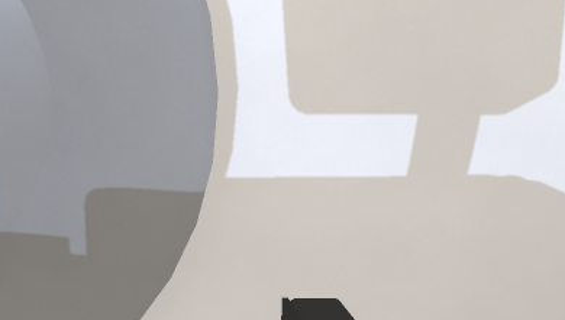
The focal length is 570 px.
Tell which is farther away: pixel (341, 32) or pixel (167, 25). pixel (341, 32)
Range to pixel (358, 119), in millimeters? 161 mm
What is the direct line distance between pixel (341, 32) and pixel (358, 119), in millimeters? 24 mm
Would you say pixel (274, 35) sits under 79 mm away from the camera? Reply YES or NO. NO
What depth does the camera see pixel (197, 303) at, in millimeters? 170 mm
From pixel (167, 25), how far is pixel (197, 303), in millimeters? 86 mm
